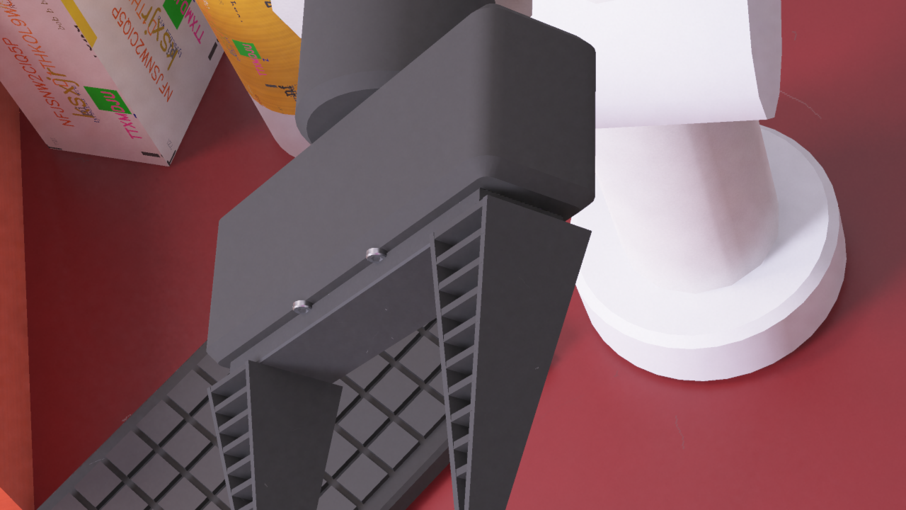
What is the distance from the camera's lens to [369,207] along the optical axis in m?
0.466

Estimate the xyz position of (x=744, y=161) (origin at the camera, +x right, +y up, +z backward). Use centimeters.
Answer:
(11.3, 3.6, -80.2)

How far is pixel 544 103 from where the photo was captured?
44.4cm

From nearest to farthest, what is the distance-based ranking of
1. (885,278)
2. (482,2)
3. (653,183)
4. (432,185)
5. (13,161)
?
(432,185), (482,2), (653,183), (885,278), (13,161)

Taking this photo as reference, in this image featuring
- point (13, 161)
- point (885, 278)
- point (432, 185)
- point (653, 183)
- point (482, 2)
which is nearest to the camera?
point (432, 185)

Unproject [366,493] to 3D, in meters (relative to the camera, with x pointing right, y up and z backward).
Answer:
(-0.036, -0.100, -0.866)

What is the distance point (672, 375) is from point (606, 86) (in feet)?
0.602

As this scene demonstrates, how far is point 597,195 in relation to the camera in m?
0.894

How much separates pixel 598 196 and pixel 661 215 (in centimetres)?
8.7

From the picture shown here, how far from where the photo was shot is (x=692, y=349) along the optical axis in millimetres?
846

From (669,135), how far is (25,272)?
1.233 feet

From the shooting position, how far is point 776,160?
0.880 m

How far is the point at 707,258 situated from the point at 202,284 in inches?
10.18

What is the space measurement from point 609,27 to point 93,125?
368 mm

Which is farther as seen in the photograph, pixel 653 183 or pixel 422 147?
pixel 653 183

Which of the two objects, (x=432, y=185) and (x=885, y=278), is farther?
(x=885, y=278)

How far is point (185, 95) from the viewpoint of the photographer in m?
1.018

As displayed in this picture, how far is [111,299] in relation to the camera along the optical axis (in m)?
0.979

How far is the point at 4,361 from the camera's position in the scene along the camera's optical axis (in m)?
0.941

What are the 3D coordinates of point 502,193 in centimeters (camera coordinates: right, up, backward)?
(1.0, 1.3, -43.9)

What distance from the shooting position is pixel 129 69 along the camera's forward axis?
968 mm

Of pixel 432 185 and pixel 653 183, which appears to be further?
pixel 653 183

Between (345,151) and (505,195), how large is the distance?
6.0 centimetres
